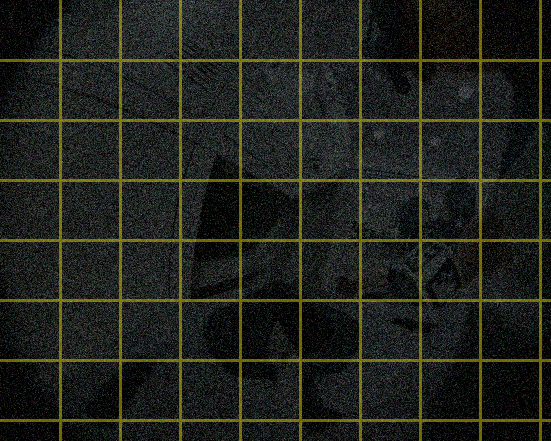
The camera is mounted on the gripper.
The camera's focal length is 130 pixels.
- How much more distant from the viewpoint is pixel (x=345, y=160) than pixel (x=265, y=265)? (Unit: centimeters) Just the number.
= 39.4
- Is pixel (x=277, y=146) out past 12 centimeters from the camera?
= Yes
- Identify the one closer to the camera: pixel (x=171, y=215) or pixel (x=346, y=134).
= pixel (x=171, y=215)
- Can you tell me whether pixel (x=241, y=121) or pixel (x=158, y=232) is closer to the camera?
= pixel (x=158, y=232)
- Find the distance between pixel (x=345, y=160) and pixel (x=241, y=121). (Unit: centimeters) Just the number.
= 86.5
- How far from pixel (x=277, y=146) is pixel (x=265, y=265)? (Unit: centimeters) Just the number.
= 34.0
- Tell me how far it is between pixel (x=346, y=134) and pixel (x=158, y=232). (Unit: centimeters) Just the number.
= 118.1
